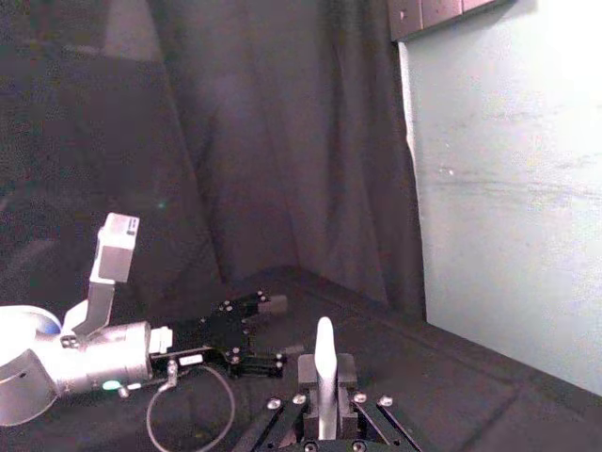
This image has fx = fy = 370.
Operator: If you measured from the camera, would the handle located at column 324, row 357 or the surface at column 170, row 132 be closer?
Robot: the handle located at column 324, row 357
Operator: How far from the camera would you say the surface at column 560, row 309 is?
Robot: 694 millimeters
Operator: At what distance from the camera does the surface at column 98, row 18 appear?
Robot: 666 millimeters
